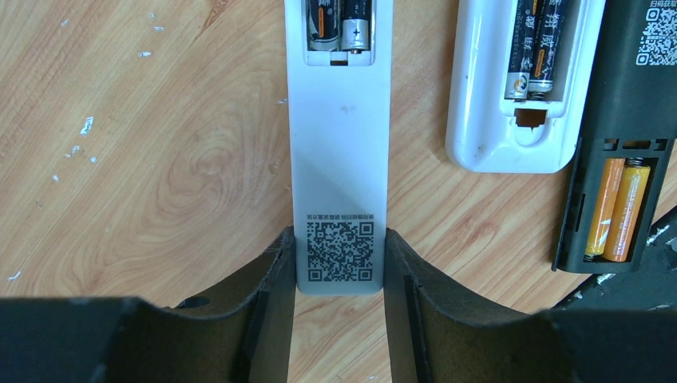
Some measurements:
In this photo, does the spot at 606,79 lie less than 8 centimeters from the point the shot was taken from?
[a] Yes
[b] No
b
How far back from the lens is the spot at 549,306?
[a] 16.8 centimeters
[b] 7.8 centimeters
a
Which is at a greater distance from the camera, the spot at 516,315 or the spot at 288,219?
[a] the spot at 516,315
[b] the spot at 288,219
b
Can you tell how far the spot at 168,57 is from the camera?
[a] 8.5 centimeters
[b] 13.0 centimeters
[c] 20.1 centimeters
b
